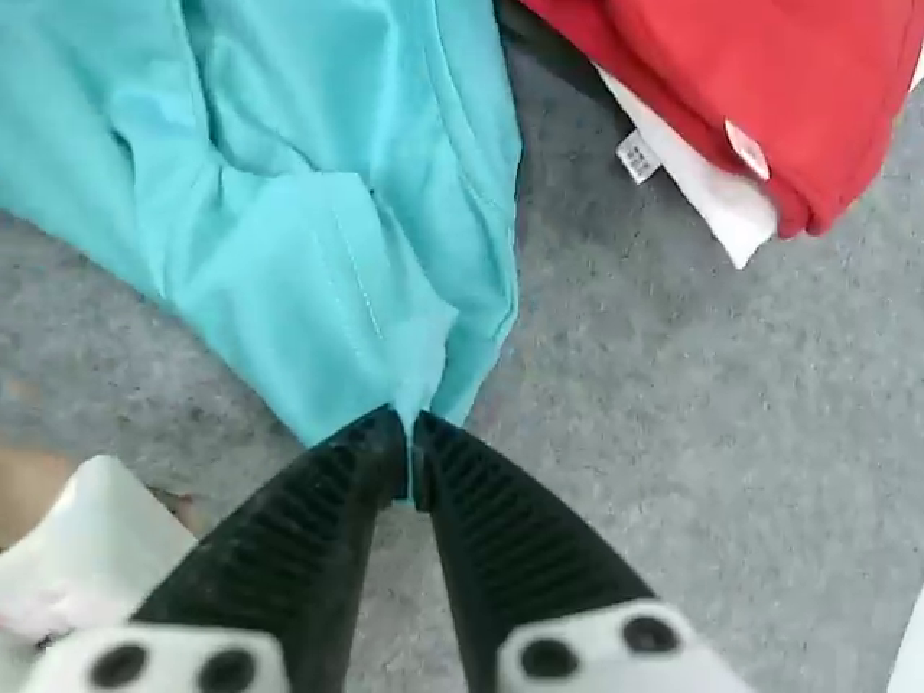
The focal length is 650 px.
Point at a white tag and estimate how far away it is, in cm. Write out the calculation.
Pixel: (633, 152)
Edges: (624, 140), (650, 175)
Size in the image = √((650 - 624)² + (175 - 140)²) = 44 px
Actual size ≈ 1.4 cm
Distance = focal length × actual size / size in the image = 650 × 1.4 / 44 = 20.7 cm
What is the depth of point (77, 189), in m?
0.163
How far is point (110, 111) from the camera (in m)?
0.164
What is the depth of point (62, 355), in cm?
18.2
